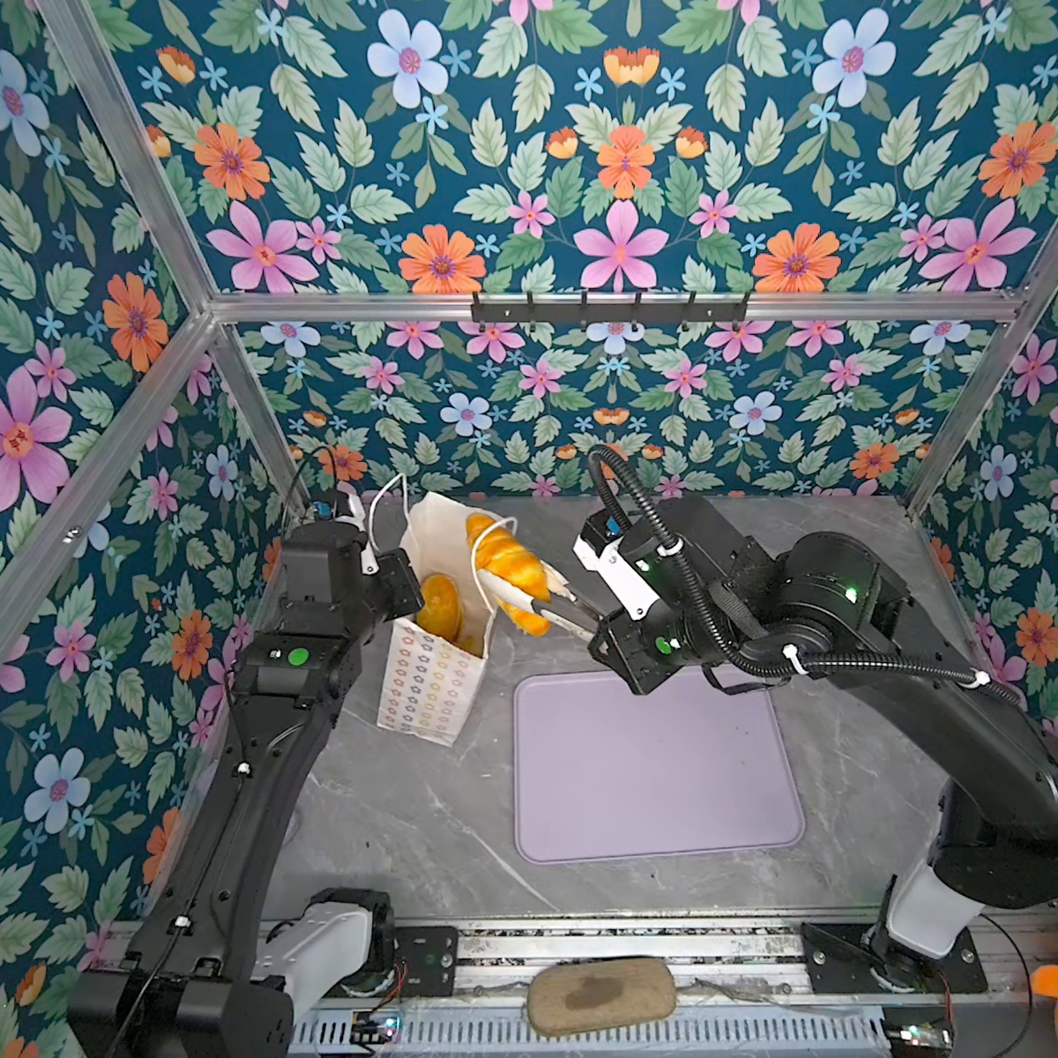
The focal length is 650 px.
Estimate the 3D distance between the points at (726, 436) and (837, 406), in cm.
18.9
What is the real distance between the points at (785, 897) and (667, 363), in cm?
78.8
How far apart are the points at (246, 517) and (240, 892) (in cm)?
82.3
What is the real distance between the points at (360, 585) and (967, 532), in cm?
102.6
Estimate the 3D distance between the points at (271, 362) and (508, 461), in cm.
41.9
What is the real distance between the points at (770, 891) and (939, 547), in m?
0.732
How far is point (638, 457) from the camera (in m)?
1.199
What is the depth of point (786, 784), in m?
0.887
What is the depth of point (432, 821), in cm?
87.0
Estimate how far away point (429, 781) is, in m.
0.902
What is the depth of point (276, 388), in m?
1.085
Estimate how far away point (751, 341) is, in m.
1.014
